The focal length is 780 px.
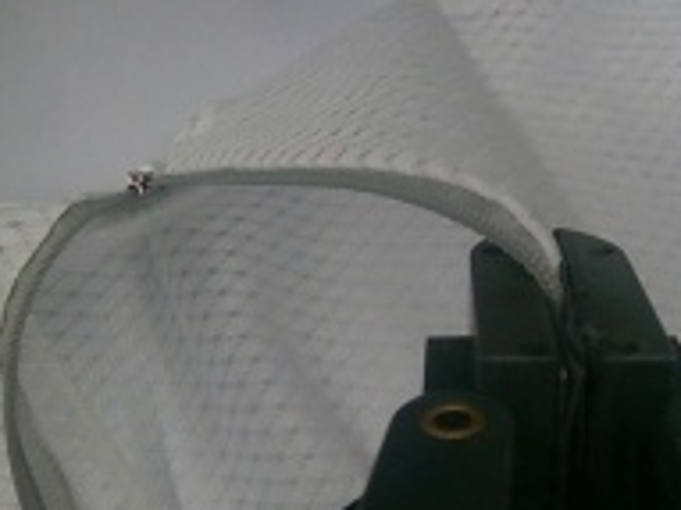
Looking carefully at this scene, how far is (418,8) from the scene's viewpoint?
252 mm

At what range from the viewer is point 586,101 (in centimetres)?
22.8

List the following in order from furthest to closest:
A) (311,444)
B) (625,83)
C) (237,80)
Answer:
(237,80) → (625,83) → (311,444)

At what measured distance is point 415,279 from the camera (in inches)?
8.33

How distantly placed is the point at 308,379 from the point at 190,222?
0.052m

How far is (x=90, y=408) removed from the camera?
0.209 m

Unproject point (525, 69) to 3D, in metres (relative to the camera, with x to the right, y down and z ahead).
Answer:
(0.058, -0.058, 0.237)

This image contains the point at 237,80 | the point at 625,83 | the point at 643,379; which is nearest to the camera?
the point at 643,379

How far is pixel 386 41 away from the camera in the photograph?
9.78 inches

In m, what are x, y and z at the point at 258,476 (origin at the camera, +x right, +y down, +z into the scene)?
(-0.019, 0.055, 0.199)

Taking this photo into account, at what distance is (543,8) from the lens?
0.799 feet

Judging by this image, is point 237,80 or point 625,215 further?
point 237,80

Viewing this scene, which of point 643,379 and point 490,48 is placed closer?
point 643,379

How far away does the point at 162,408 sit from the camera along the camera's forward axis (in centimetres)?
20.6

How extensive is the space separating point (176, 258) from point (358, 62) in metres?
0.086

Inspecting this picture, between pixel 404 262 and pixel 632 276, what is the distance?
0.404 feet

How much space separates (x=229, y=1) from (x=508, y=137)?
0.108 metres

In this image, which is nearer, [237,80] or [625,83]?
[625,83]

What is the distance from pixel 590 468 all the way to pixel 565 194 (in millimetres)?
153

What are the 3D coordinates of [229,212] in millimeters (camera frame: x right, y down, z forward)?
(-28, -11, 214)

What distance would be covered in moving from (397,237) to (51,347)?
93 mm

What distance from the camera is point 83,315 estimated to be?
212mm

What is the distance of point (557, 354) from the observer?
0.260 ft
